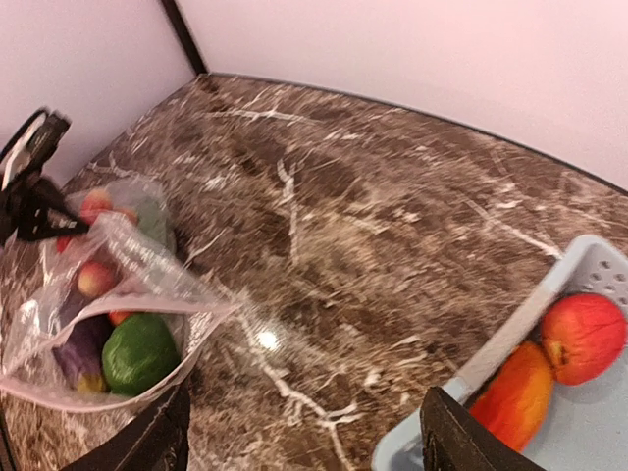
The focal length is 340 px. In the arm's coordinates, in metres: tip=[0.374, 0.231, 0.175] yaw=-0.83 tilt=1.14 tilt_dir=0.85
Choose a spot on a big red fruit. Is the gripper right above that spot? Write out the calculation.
Big red fruit: at (583, 328)
Spot straight below the gripper: (356, 440)
Error right in the image ~ 0.162 m
Error up in the image ~ 0.036 m
Image right, in the arm's axes = (cos(yaw), sin(yaw)) = (cos(-0.83), sin(-0.83)) = (0.675, -0.738)
Image up, in the arm's axes = (-sin(yaw), cos(yaw)) = (0.738, 0.675)
Move = error right * image right + error up * image up = 0.162 * (0.675, -0.738) + 0.036 * (0.738, 0.675) = (0.136, -0.095) m
New position = tip + move = (0.374, 0.231) + (0.136, -0.095) = (0.510, 0.136) m
Distance to move = sqrt(0.136**2 + (-0.095)**2) = 0.166 m
Lined up (within 0.02 m)? 0.166 >= 0.02, so no
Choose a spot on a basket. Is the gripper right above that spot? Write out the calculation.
Basket: at (567, 436)
Spot straight below the gripper: (356, 440)
Error right in the image ~ 0.163 m
Error up in the image ~ -0.030 m
Image right, in the arm's axes = (cos(yaw), sin(yaw)) = (cos(-0.83), sin(-0.83)) = (0.675, -0.738)
Image up, in the arm's axes = (-sin(yaw), cos(yaw)) = (0.738, 0.675)
Move = error right * image right + error up * image up = 0.163 * (0.675, -0.738) + (-0.030) * (0.738, 0.675) = (0.088, -0.141) m
New position = tip + move = (0.374, 0.231) + (0.088, -0.141) = (0.462, 0.090) m
Distance to move = sqrt(0.088**2 + (-0.141)**2) = 0.166 m
Lined up (within 0.02 m)? 0.166 >= 0.02, so no
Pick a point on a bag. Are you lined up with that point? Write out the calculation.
Bag: at (71, 347)
Spot straight below the gripper: (356, 440)
Error right in the image ~ -0.255 m
Error up in the image ~ 0.059 m
Image right, in the arm's axes = (cos(yaw), sin(yaw)) = (cos(-0.83), sin(-0.83)) = (0.675, -0.738)
Image up, in the arm's axes = (-sin(yaw), cos(yaw)) = (0.738, 0.675)
Move = error right * image right + error up * image up = -0.255 * (0.675, -0.738) + 0.059 * (0.738, 0.675) = (-0.129, 0.228) m
New position = tip + move = (0.374, 0.231) + (-0.129, 0.228) = (0.245, 0.459) m
Distance to move = sqrt((-0.129)**2 + 0.228**2) = 0.262 m
Lined up (within 0.02 m)? 0.262 >= 0.02, so no
